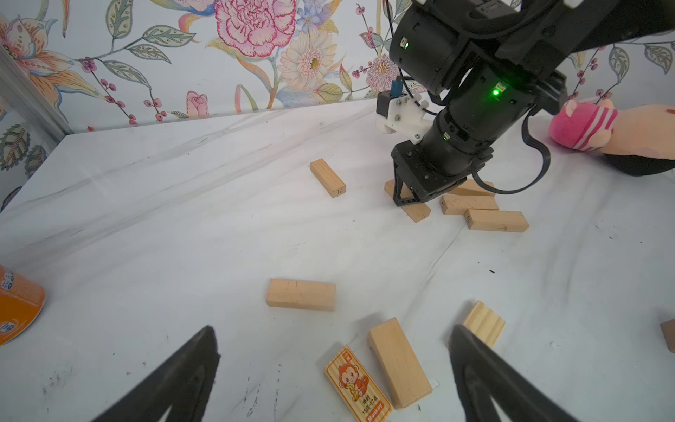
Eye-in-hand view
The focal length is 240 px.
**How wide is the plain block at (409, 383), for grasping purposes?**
about 30 millimeters

